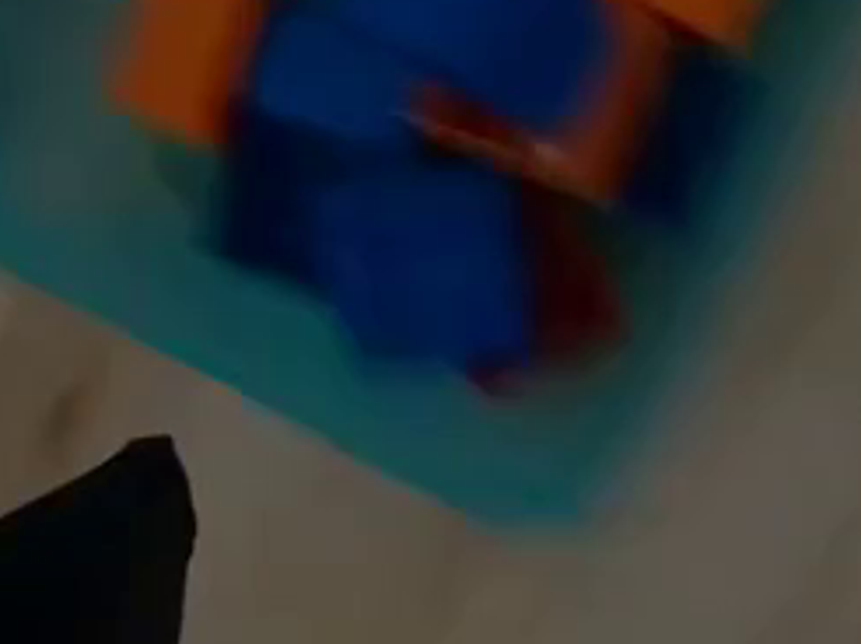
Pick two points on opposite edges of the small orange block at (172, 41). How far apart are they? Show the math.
Real size ≈ 2.3 cm
Edge pixels: (131, 30), (246, 62)
Size in pixels = √((246 - 131)² + (62 - 30)²) = 119 px
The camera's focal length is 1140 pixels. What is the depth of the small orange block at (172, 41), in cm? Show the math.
Distance = focal length × real size / size in pixels = 1140 × 2.3 / 119 = 22.0 cm
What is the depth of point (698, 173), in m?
0.215
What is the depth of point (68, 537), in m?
0.082
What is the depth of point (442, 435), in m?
0.234
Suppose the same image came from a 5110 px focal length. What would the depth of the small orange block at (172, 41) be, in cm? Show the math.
Distance = focal length × real size / size in pixels = 5110 × 2.3 / 119 = 98.8 cm
